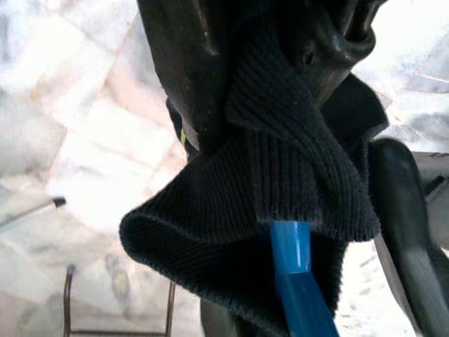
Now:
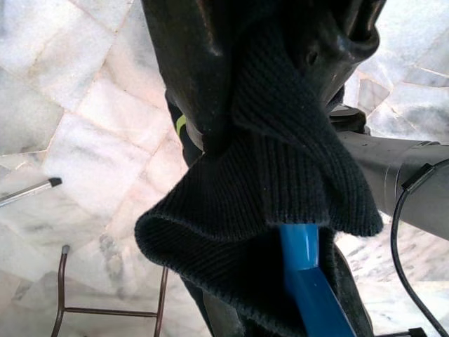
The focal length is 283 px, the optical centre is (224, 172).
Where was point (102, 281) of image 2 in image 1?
[108, 301]
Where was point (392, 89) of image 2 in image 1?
[395, 97]
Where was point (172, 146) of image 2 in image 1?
[175, 162]
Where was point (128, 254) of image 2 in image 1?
[134, 272]
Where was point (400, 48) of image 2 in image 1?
[400, 57]
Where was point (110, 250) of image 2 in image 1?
[116, 269]
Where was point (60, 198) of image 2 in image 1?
[65, 218]
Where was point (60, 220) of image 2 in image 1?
[65, 240]
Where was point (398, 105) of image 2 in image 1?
[402, 113]
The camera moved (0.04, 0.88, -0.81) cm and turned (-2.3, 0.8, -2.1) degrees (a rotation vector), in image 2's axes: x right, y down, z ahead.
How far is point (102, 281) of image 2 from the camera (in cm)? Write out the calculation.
Match in image 1: (108, 301)
Lens distortion: small
With the camera's turn undone = (108, 301) rotated by (2.3, -0.8, 2.1) degrees = (101, 284)
Parallax in y = 284 − 281 = 3 px, too small to triangulate
Depth ≈ 117.4 cm
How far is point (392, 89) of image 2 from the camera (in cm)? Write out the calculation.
Match in image 1: (395, 97)
Lens distortion: small
With the camera's turn undone = (395, 97) rotated by (2.3, -0.8, 2.1) degrees = (394, 92)
Parallax in y = 92 − 89 = 3 px, too small to triangulate
Depth ≈ 79.9 cm
